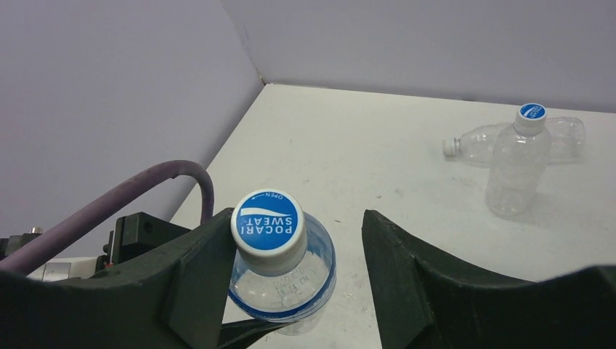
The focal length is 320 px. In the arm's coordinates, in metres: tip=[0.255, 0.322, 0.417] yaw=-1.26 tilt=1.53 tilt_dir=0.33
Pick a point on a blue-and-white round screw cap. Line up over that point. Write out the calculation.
Blue-and-white round screw cap: at (268, 223)
Spot straight below the gripper: (315, 235)
Offset right in the picture ≈ -0.004 m
Offset up in the picture ≈ -0.018 m (as if seen from straight overhead; perspective puts the point's pixel above the landing spot)
Picture right, in the arm's axes = (cos(yaw), sin(yaw)) = (cos(-1.26), sin(-1.26)) = (0.306, -0.952)
Picture up, in the arm's axes = (-sin(yaw), cos(yaw)) = (0.952, 0.306)
Move = offset right × picture right + offset up × picture up = -0.004 × (0.306, -0.952) + (-0.018) × (0.952, 0.306) = (-0.018, -0.002) m
Goal = tip + move = (0.255, 0.322) + (-0.018, -0.002) = (0.237, 0.320) m
Length of the move = √((-0.018)² + (-0.002)²) = 0.018 m
Lined up to begin with (within 0.02 m)? 0.018 < 0.02, so yes
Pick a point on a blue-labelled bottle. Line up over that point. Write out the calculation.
Blue-labelled bottle: at (300, 285)
Spot straight below the gripper: (315, 235)
Offset right in the picture ≈ -0.010 m
Offset up in the picture ≈ -0.024 m
Picture right, in the arm's axes = (cos(yaw), sin(yaw)) = (cos(-1.26), sin(-1.26)) = (0.306, -0.952)
Picture up, in the arm's axes = (-sin(yaw), cos(yaw)) = (0.952, 0.306)
Move = offset right × picture right + offset up × picture up = -0.010 × (0.306, -0.952) + (-0.024) × (0.952, 0.306) = (-0.026, 0.002) m
Goal = tip + move = (0.255, 0.322) + (-0.026, 0.002) = (0.229, 0.324) m
Length of the move = √((-0.026)² + 0.002²) = 0.026 m
Lined up to begin with (within 0.02 m)? 0.026 ≥ 0.02, so no
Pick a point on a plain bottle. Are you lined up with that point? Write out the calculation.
Plain bottle: at (522, 145)
Spot straight below the gripper: (315, 235)
Offset right in the picture ≈ 0.213 m
Offset up in the picture ≈ 0.194 m
Picture right, in the arm's axes = (cos(yaw), sin(yaw)) = (cos(-1.26), sin(-1.26)) = (0.306, -0.952)
Picture up, in the arm's axes = (-sin(yaw), cos(yaw)) = (0.952, 0.306)
Move = offset right × picture right + offset up × picture up = 0.213 × (0.306, -0.952) + 0.194 × (0.952, 0.306) = (0.250, -0.143) m
Goal = tip + move = (0.255, 0.322) + (0.250, -0.143) = (0.505, 0.179) m
Length of the move = √(0.250² + (-0.143)²) = 0.288 m
Lined up (within 0.02 m)? 0.288 ≥ 0.02, so no
